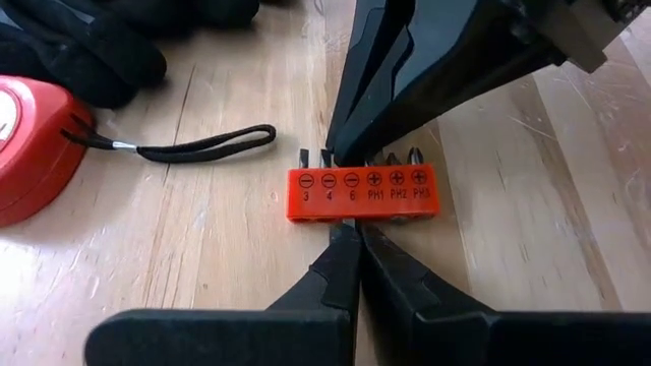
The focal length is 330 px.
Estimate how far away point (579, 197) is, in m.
0.114
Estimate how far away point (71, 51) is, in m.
0.127
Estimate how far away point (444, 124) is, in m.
0.129
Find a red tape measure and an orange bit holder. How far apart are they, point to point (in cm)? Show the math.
Red tape measure: pixel (30, 142), depth ~ 11.2 cm
Orange bit holder: pixel (362, 198), depth ~ 10.7 cm
Gap in the image plane ~ 11.5 cm
Depth gap = 11.2 - 10.7 = 0.5 cm
Straight-line distance = sqrt(gap in the image plane**2 + depth gap**2) = sqrt(11.5**2 + 0.5**2) = 11.5 cm
